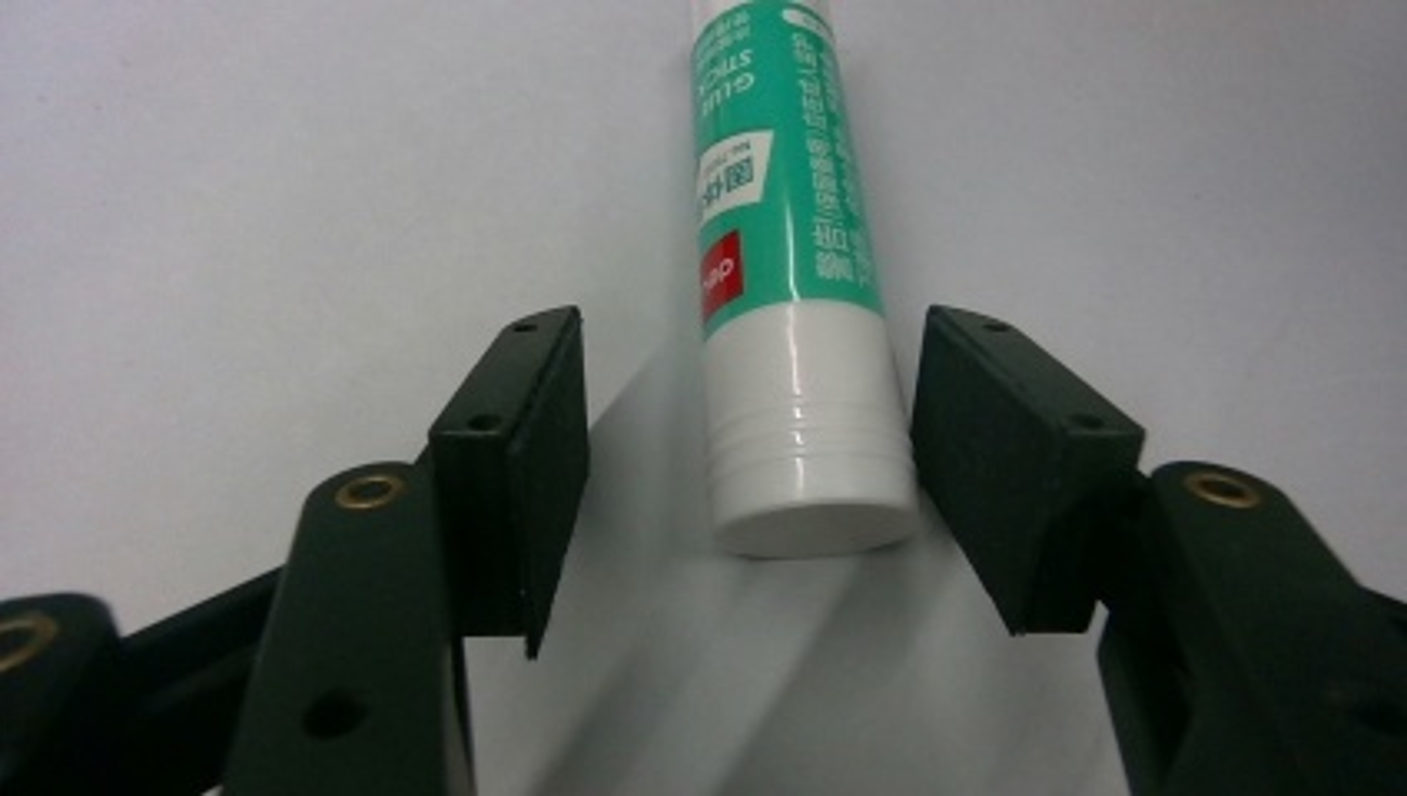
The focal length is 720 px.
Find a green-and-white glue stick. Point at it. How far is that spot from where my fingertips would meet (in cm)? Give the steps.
Where the fingertips would meet: at (735, 368), depth ≈ 10.8 cm
Green-and-white glue stick: at (791, 280), depth ≈ 9.0 cm
Forward = object depth - fingertip depth = 9.0 - 10.8 = -1.8 cm
Right of the fingertips ≈ 0.6 cm
Down from the fingertips ≈ -1.0 cm
Distance = √(forward² + right² + down²) = √((-1.8)² + 0.6² + (-1.0)²) = 2.1 cm
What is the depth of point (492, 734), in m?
0.09
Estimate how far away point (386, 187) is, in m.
0.13
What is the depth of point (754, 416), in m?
0.09
